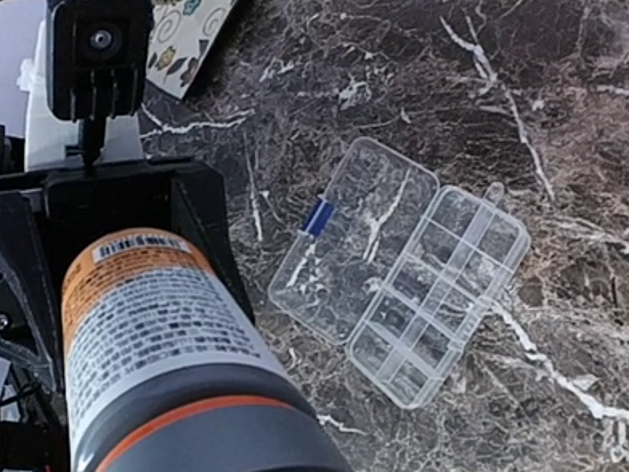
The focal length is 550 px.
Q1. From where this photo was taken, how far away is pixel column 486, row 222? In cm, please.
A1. 32.8

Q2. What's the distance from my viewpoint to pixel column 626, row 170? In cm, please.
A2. 27.8

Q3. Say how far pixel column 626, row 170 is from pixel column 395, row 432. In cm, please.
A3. 20.7

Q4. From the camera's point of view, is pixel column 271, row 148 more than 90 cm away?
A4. No.

